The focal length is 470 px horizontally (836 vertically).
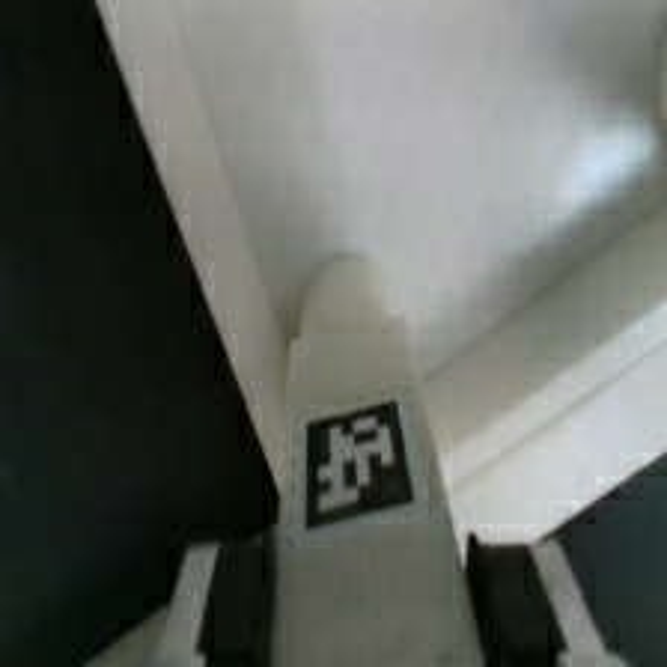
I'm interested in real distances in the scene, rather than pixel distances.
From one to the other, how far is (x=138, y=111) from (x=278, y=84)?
0.129 feet

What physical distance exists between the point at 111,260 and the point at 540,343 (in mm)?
130

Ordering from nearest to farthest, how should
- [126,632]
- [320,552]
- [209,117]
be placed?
[320,552] → [209,117] → [126,632]

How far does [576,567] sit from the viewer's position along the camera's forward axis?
18.0 cm

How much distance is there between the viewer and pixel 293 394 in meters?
0.096

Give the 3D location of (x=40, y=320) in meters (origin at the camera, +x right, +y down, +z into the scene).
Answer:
(-0.095, -0.001, 0.150)

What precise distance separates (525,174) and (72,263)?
13.8cm

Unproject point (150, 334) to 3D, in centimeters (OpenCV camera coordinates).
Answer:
(-6.1, 0.1, 15.2)

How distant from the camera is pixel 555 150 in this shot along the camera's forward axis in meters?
0.138

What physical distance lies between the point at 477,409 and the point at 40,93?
135 millimetres

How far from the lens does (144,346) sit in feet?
0.503

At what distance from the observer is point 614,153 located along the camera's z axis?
13.8 cm

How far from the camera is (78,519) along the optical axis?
0.169 meters

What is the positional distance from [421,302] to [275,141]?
5.3 cm

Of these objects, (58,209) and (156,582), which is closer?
(58,209)

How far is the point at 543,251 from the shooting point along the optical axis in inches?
5.70

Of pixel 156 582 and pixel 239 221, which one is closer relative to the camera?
pixel 239 221

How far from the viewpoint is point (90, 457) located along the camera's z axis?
163 millimetres

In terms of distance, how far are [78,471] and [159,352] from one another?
0.134 ft

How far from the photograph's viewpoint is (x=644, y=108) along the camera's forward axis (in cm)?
13.5

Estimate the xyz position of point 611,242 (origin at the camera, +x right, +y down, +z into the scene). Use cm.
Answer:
(8.3, -1.5, 14.4)

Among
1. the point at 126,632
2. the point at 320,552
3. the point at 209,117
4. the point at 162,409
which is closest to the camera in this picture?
the point at 320,552

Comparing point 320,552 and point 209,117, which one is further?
point 209,117
